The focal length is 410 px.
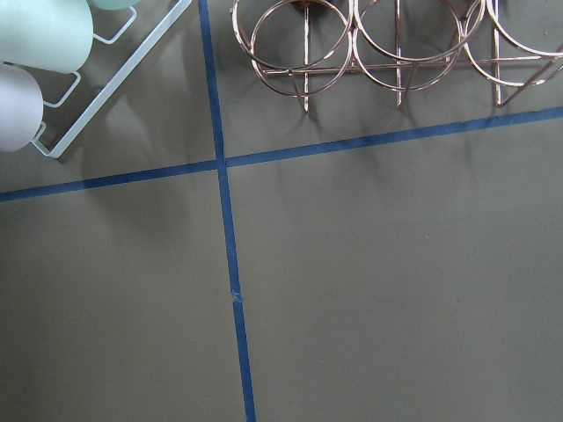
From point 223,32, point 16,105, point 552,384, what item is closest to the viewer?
point 16,105

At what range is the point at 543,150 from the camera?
367mm

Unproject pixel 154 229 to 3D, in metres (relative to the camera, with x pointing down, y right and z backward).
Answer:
(0.016, -0.132, -0.424)

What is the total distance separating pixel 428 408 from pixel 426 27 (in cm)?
35.6

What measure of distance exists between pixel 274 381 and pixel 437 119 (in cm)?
29.5

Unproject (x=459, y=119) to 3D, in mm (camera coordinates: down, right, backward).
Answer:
(-88, 165, -380)

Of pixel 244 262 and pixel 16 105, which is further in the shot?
pixel 244 262

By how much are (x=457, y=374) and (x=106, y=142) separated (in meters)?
0.416

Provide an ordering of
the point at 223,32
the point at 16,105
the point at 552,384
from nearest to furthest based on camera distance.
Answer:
the point at 16,105 → the point at 552,384 → the point at 223,32

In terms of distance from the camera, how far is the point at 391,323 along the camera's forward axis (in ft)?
1.256

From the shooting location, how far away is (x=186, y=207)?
0.419m

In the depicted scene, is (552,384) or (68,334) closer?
(552,384)

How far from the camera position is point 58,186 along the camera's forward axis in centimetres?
44.3

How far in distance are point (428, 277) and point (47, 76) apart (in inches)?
17.70

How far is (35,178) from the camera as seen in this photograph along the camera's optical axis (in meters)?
0.448

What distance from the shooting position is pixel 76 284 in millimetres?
436

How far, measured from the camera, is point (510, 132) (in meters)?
0.372

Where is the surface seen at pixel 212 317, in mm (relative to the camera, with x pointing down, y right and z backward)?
(105, -70, -410)

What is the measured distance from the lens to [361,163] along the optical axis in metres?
0.392

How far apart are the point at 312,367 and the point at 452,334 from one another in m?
0.133

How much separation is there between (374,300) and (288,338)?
90mm

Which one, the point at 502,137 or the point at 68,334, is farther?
the point at 68,334

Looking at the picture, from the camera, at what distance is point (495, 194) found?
372 millimetres
